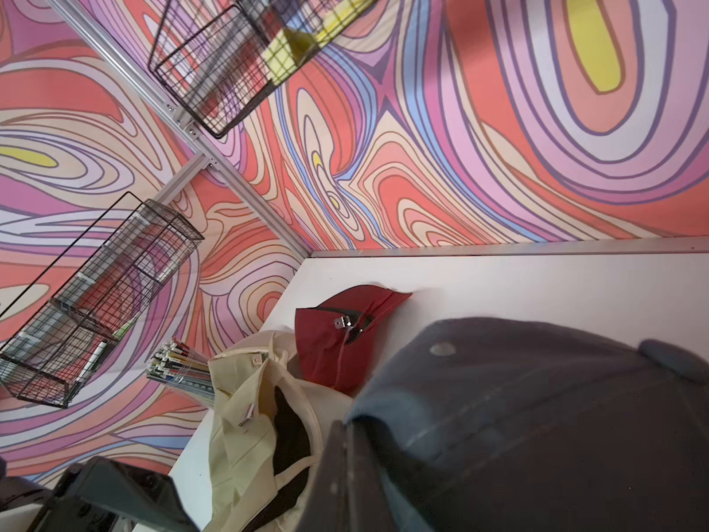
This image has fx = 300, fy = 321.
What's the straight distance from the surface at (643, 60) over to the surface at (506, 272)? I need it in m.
0.260 m.
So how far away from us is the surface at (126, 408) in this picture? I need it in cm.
66.3 cm.
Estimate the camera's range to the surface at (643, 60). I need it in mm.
272 mm.
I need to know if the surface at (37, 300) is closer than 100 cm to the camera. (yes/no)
Yes.
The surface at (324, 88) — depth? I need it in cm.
46.6 cm.
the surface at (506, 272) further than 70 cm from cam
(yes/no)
No.
